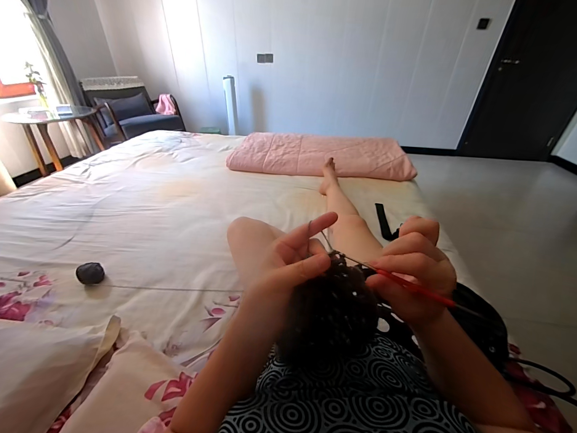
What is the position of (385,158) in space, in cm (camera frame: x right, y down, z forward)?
(50.1, -30.0, 128.3)

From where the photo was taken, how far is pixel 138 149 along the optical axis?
4.931 ft

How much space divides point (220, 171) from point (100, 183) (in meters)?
0.530

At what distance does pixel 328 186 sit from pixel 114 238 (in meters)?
0.817

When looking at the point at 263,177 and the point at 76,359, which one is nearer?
the point at 76,359

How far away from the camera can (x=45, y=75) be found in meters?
1.972

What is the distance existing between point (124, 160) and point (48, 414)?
123.4cm

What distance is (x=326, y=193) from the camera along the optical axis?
108.7 cm

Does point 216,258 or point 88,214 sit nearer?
point 216,258

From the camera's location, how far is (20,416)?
1.260ft

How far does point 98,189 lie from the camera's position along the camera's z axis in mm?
1061

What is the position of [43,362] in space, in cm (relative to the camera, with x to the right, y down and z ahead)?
(-41.9, 24.9, 42.5)

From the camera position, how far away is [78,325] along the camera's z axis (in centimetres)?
56.7

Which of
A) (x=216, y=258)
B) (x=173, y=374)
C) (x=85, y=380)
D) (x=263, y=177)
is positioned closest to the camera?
(x=173, y=374)

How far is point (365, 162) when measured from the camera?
48.71 inches

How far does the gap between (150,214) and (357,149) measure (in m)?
1.077

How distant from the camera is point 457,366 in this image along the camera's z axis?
0.268m

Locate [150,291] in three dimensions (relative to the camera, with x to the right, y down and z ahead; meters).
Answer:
(-0.362, 0.198, 0.653)

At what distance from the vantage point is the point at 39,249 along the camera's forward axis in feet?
2.516

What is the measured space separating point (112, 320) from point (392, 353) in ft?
1.850

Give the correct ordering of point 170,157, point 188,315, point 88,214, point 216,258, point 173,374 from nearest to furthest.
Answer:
1. point 173,374
2. point 188,315
3. point 216,258
4. point 88,214
5. point 170,157

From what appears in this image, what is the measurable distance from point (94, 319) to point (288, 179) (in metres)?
0.877

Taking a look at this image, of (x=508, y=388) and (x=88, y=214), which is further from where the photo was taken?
(x=88, y=214)
